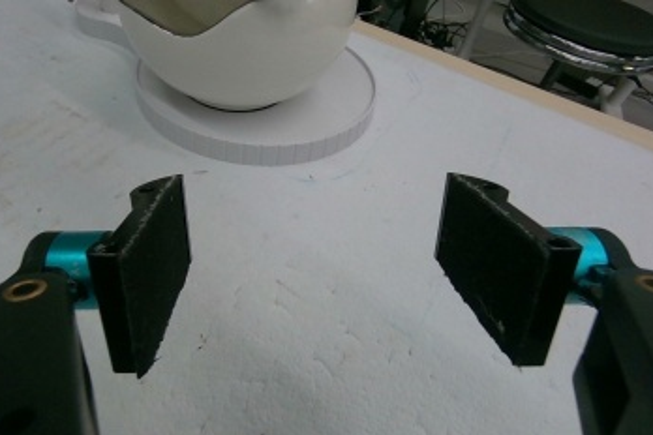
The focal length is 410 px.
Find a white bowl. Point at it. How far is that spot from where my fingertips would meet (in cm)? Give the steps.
Where the fingertips would meet: pixel (313, 248), depth ≈ 11.2 cm
White bowl: pixel (246, 60), depth ≈ 20.0 cm
Ahead = object depth − fingertip depth = 20.0 − 11.2 = 8.8 cm
Right of the fingertips ≈ -2.6 cm
Down from the fingertips ≈ -8.7 cm
Total distance = √(ahead² + right² + down²) = √(8.8² + (-2.6)² + (-8.7)²) = 12.6 cm
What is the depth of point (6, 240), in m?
0.190
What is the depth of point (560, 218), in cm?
23.9
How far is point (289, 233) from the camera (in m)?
0.210
